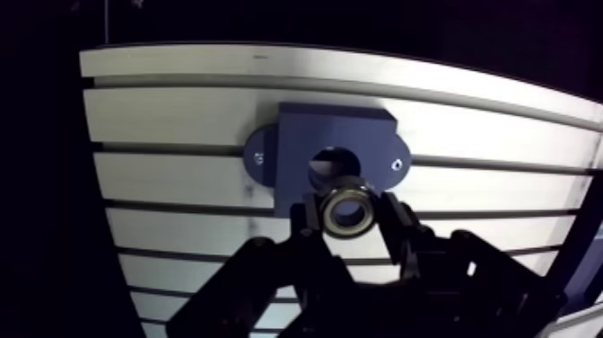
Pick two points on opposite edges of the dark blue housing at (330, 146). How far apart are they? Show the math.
Actual size: about 10.4 cm
Edge pixels: (245, 170), (396, 129)
Size in pixels = sqrt((396 - 245)^2 + (170 - 129)^2) = 156 px
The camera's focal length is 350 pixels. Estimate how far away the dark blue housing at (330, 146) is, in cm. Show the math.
Distance = focal length * actual size / size in pixels = 350 * 10.4 / 156 = 23.3 cm
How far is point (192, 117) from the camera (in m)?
0.228
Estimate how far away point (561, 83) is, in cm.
22.3
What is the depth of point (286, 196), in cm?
22.8
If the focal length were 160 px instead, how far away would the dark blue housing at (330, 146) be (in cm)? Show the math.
Distance = focal length * actual size / size in pixels = 160 * 10.4 / 156 = 10.7 cm
